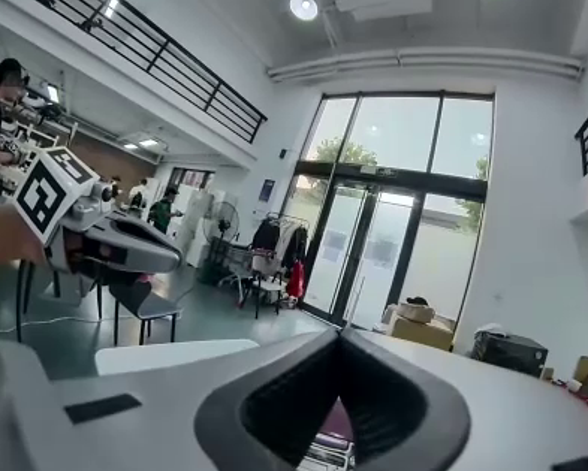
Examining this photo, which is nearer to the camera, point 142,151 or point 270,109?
point 270,109

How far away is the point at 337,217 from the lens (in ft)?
12.63

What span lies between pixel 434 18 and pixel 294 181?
437.5 centimetres

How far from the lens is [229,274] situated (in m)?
4.19

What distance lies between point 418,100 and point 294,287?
4.03 m

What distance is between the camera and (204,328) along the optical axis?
2453 millimetres

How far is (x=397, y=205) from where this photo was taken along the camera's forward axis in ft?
10.72

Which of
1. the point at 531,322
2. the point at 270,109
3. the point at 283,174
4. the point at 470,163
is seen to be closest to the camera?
the point at 531,322

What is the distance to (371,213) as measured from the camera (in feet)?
11.44

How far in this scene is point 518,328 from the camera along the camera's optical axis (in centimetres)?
181.7

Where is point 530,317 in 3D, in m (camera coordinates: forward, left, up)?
(1.744, -2.758, -1.074)

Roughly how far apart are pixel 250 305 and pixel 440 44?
5717 mm

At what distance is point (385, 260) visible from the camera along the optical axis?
3227mm

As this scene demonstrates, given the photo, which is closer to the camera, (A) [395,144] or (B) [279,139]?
(A) [395,144]

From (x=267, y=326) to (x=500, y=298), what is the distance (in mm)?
3019

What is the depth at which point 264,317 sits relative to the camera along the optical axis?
319.0cm

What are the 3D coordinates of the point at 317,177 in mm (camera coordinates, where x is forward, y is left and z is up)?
(4246, -440, 1120)

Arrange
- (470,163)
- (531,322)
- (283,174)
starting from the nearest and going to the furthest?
(531,322), (470,163), (283,174)

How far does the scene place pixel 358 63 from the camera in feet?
11.51

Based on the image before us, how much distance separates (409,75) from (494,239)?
10.534ft

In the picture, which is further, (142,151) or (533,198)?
(142,151)

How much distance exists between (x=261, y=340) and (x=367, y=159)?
3.29 metres

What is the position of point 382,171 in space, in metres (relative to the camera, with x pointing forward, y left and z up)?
(3.462, -1.441, 1.074)
